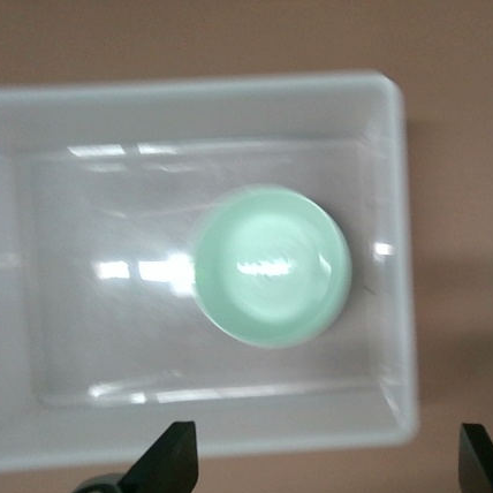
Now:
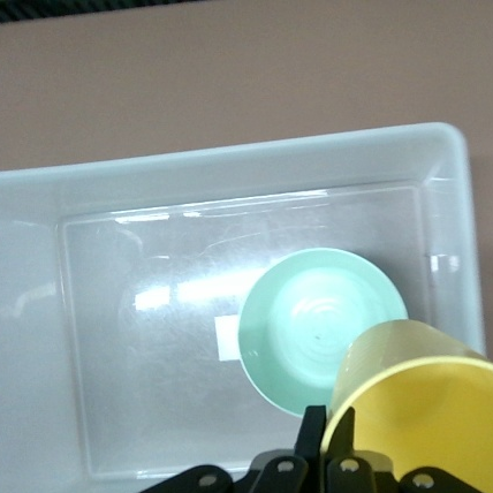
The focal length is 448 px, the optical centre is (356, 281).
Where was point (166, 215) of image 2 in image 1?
[128, 155]
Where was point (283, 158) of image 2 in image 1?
[238, 100]
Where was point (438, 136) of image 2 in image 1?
[377, 89]
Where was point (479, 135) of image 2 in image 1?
[421, 100]
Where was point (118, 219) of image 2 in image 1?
[80, 157]
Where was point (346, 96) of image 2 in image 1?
[302, 57]
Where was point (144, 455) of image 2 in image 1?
[97, 383]
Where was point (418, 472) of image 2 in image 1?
on the gripper
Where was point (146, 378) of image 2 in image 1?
[102, 310]
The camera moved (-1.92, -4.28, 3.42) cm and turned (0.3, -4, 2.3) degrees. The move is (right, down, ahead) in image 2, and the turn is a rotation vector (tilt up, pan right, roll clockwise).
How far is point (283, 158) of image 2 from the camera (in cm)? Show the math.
Same point in image 1: (238, 100)
Lens distortion: small
Corrected for the turn = (238, 100) rotated by (-0.3, 4, -2.3) degrees = (264, 110)
Parallax in y = 110 - 158 = -48 px
Pixels from centre = 110 - 281 = -171 px
Depth = (focal length * move down - pixels from centre * move ahead) / parallax = (448 * (-4.28) - (-171) * 3.42) / (-48) = (-1917.44 - (-584.82)) / (-48) = -1332.62 / (-48) = 27.8 cm
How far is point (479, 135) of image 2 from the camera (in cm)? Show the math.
Same point in image 1: (421, 100)
Lens distortion: small
Corrected for the turn = (421, 100) rotated by (-0.3, 4, -2.3) degrees = (446, 97)
Parallax in y = 97 - 135 = -38 px
Pixels from centre = 97 - 281 = -184 px
Depth = (focal length * move down - pixels from centre * move ahead) / parallax = (448 * (-4.28) - (-184) * 3.42) / (-38) = (-1917.44 - (-629.28)) / (-38) = -1288.16 / (-38) = 33.9 cm
